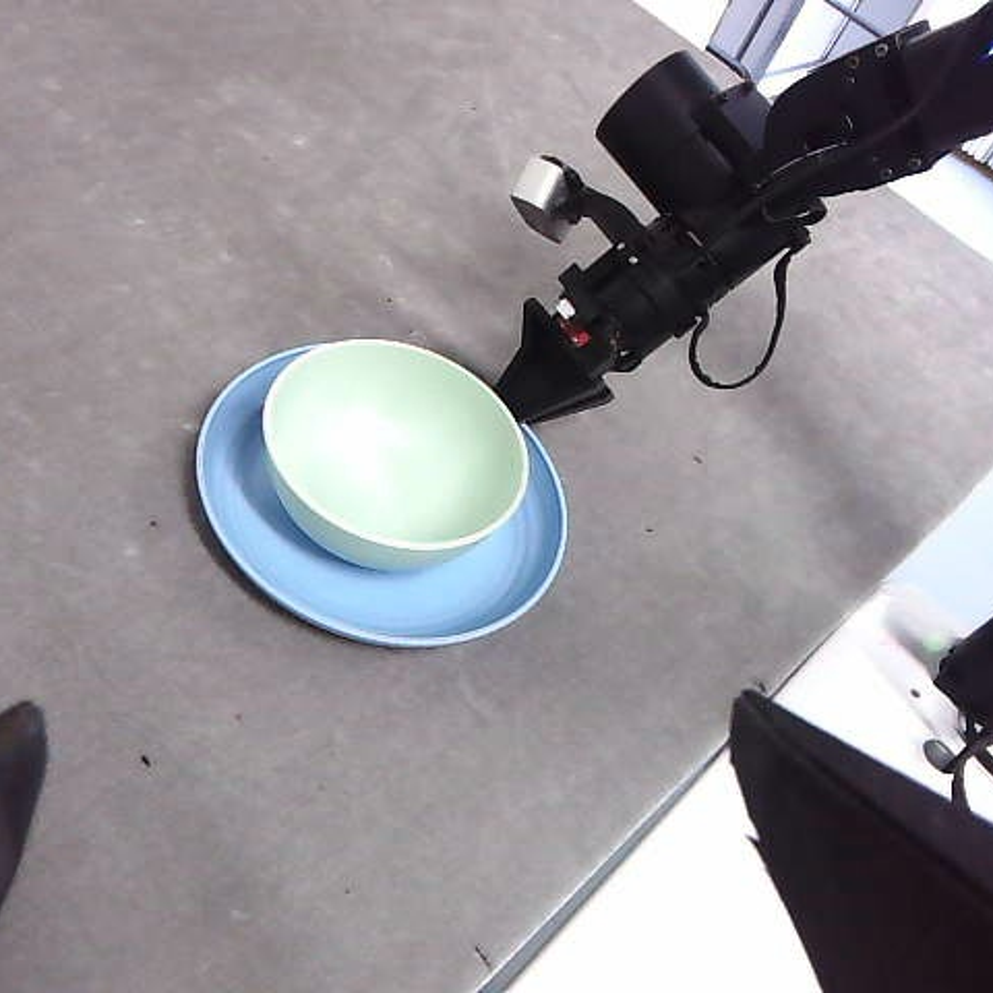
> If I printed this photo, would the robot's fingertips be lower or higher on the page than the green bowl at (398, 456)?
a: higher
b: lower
b
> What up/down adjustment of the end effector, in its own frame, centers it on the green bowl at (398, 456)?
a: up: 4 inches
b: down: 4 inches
b
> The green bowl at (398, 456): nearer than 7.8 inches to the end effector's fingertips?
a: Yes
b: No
b
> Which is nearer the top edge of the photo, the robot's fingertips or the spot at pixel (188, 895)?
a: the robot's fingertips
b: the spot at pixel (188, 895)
a
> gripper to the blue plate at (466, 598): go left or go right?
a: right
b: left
a
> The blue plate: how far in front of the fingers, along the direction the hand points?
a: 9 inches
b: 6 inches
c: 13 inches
c
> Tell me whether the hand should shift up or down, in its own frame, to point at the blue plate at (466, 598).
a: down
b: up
a
